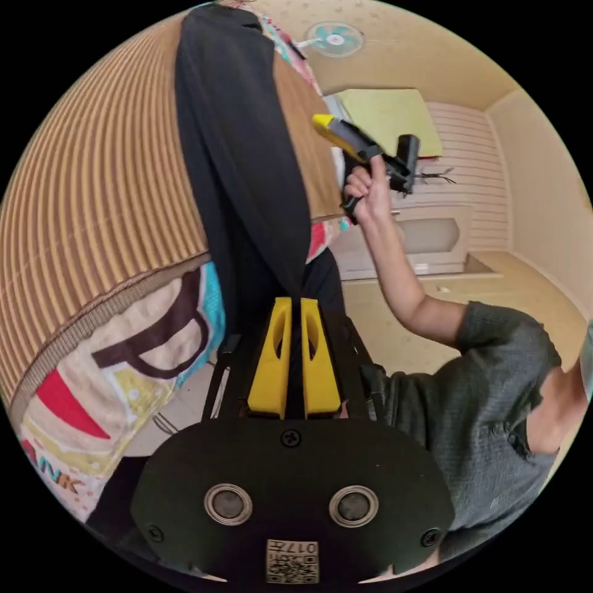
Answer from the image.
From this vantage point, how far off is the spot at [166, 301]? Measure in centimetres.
11.7 centimetres
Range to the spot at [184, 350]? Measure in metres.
0.136 metres
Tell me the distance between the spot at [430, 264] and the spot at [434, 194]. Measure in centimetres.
103.8 centimetres
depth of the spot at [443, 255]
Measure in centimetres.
202.1 centimetres
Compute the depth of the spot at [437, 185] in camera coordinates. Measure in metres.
1.520 metres
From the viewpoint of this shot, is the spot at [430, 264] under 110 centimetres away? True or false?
false
